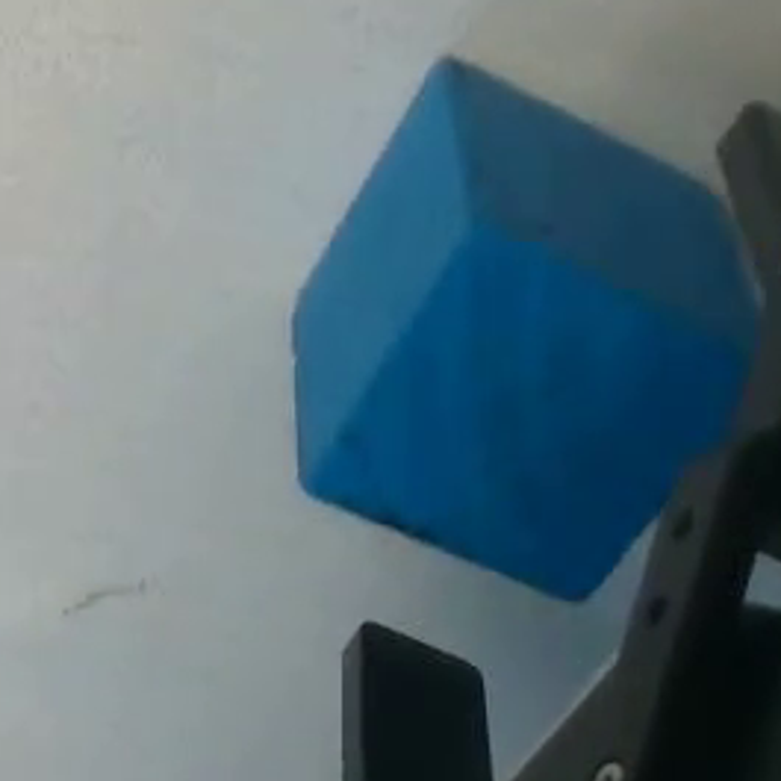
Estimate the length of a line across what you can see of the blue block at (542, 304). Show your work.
True span: about 6.4 cm
Opposite edges: (423, 537), (623, 146)
Span in the image = sqrt((623 - 423)^2 + (537 - 146)^2) = 439 px
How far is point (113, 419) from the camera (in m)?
0.298
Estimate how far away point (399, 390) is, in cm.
23.9
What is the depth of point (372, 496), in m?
0.251
